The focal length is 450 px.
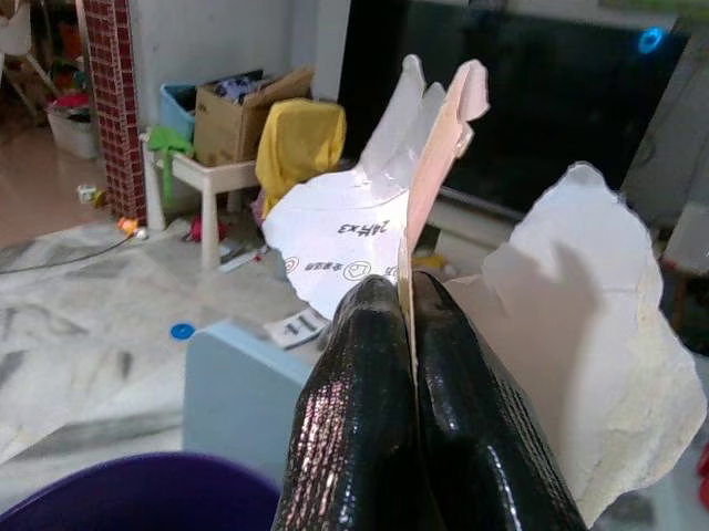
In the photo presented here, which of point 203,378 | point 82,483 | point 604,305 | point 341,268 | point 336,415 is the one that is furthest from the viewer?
point 203,378

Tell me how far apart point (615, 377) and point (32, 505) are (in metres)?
0.402

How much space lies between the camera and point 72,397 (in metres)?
1.023

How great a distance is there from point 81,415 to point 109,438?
0.090 metres

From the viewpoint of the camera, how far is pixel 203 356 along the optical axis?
1.575 ft

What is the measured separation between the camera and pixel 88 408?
1010 mm

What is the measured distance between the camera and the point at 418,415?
61 mm

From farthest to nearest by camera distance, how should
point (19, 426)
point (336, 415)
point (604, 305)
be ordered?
point (19, 426), point (604, 305), point (336, 415)

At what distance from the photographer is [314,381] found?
6.5cm

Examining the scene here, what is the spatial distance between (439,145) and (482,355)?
5.5 cm

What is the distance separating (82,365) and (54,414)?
4.88 inches

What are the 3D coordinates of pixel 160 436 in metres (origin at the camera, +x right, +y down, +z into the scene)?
(-0.414, 0.379, 0.980)

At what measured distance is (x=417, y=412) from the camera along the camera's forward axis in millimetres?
61

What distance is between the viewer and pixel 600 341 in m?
0.106

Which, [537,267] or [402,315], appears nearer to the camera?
[402,315]

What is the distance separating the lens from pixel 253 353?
1.466 feet

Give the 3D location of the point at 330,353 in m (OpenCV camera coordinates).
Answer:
(-0.003, 0.014, 0.069)

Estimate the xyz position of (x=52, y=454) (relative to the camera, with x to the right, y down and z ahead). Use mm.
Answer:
(-620, 400, 944)

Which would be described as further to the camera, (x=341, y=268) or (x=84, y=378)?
(x=84, y=378)

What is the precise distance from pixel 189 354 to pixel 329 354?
18.33 inches

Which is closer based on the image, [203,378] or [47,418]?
[203,378]

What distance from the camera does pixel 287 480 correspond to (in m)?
0.059
